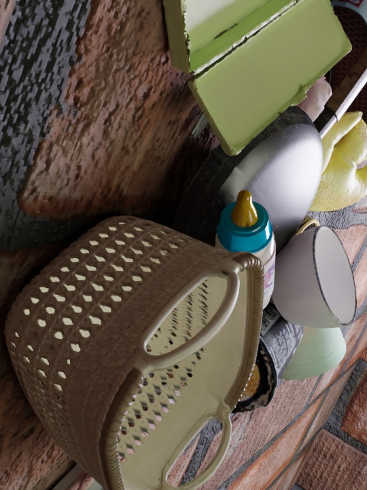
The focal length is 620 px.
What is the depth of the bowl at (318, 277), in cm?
69.6
